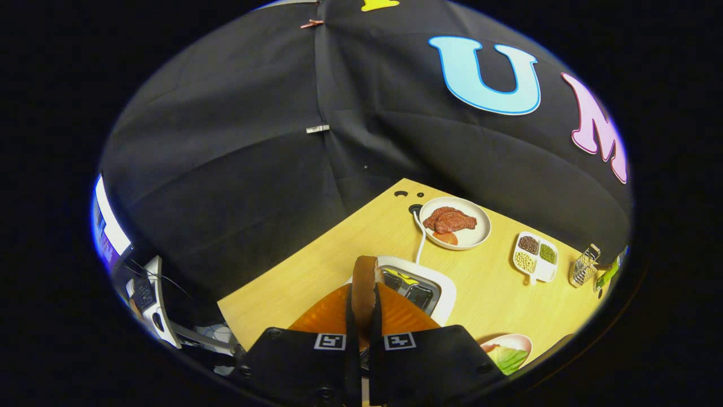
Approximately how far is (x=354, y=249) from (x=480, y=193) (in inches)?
18.91

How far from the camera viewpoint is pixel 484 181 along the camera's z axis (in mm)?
524

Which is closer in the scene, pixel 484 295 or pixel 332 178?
pixel 484 295

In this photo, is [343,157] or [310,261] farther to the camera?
[343,157]

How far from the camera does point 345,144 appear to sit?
0.811 m

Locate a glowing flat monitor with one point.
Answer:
(107,229)

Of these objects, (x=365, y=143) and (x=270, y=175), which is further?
(x=365, y=143)

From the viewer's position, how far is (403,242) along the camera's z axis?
0.444m

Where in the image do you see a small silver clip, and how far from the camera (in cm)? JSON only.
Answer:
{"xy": [317, 129], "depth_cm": 72.3}

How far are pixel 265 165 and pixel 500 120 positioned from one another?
829 millimetres

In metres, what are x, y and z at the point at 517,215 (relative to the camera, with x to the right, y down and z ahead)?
(0.521, 0.018, 0.487)

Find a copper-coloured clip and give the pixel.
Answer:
(312, 23)

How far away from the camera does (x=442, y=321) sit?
13.8 centimetres

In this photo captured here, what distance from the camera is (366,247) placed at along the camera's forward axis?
0.436 meters

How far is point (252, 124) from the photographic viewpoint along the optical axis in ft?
1.684

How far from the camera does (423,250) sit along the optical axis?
41.7cm

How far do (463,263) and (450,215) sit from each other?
16.5 cm

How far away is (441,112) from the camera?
485mm

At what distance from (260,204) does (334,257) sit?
0.470m

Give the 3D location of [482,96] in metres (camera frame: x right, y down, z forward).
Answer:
(0.334, -0.377, 0.352)
